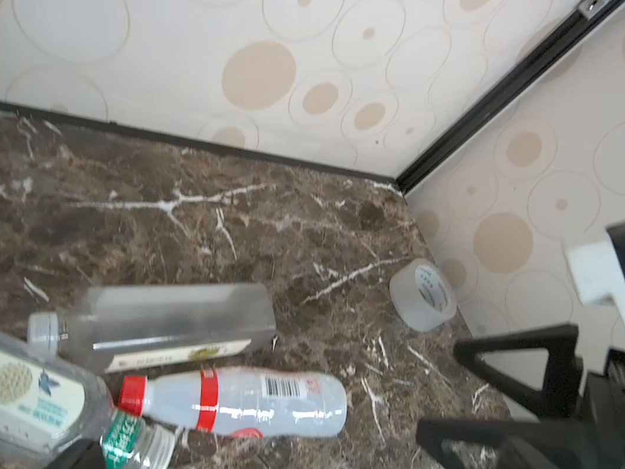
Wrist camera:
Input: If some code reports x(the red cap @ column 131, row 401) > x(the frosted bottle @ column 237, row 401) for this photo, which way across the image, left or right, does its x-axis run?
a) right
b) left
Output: b
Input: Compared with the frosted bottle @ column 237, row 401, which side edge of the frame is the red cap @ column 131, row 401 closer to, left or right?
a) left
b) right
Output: a
